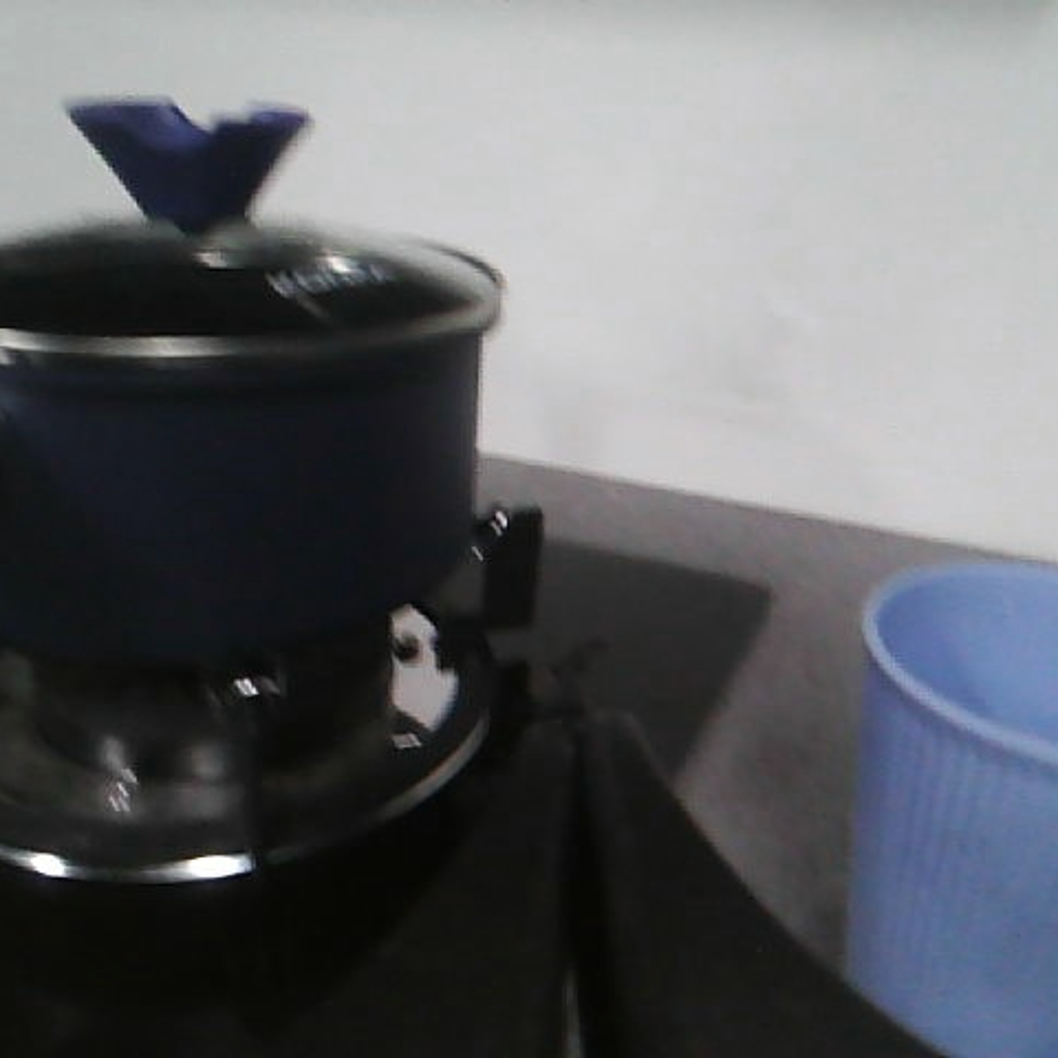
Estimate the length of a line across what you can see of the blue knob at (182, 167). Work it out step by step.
Physical size: about 3.0 cm
Opposite edges: (178, 227), (187, 117)
Apparent size = sqrt((187 - 178)^2 + (227 - 117)^2) = 110 px
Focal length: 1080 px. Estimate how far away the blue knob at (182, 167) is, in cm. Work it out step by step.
Distance = focal length * physical size / apparent size = 1080 * 3.0 / 110 = 29.5 cm
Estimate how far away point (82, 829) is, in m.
0.29
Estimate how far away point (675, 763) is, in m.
0.35
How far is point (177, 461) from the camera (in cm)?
24.7
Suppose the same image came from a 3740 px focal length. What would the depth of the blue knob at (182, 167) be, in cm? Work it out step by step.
Distance = focal length * physical size / apparent size = 3740 * 3.0 / 110 = 102.0 cm
